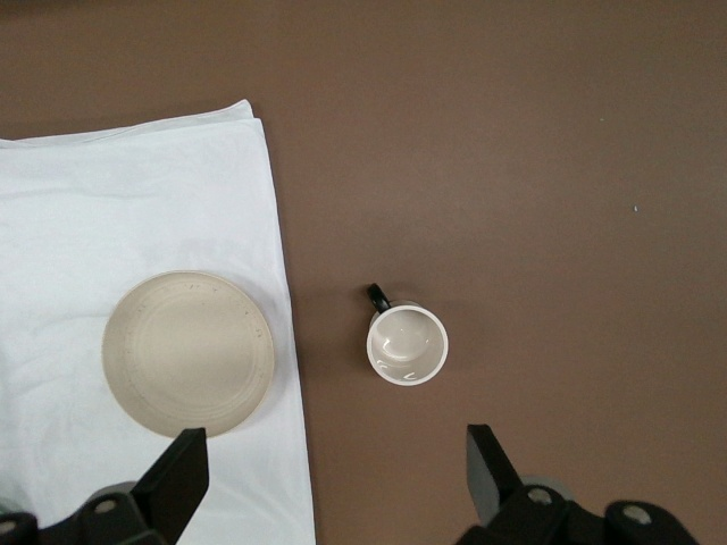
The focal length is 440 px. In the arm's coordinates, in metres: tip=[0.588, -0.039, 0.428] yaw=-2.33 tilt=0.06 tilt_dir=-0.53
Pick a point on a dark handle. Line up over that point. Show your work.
Dark handle: pixel (375, 292)
Where the gripper would land: (359, 300)
Gap right in the picture: about 0.020 m
Gap up in the picture: about 0.015 m
Picture right, in the arm's axes = (cos(yaw), sin(yaw)) = (cos(-2.33), sin(-2.33)) = (-0.688, -0.725)
Picture up, in the arm's axes = (-sin(yaw), cos(yaw)) = (0.725, -0.688)
Move = gap right * picture right + gap up * picture up = 0.020 * (-0.688, -0.725) + 0.015 * (0.725, -0.688) = (-0.003, -0.025) m
Goal = tip + move = (0.588, -0.039) + (-0.003, -0.025) = (0.585, -0.064) m
Distance to move = sqrt((-0.003)^2 + (-0.025)^2) = 0.025 m
Lined up already (within 0.02 m)? 0.025 >= 0.02, so no
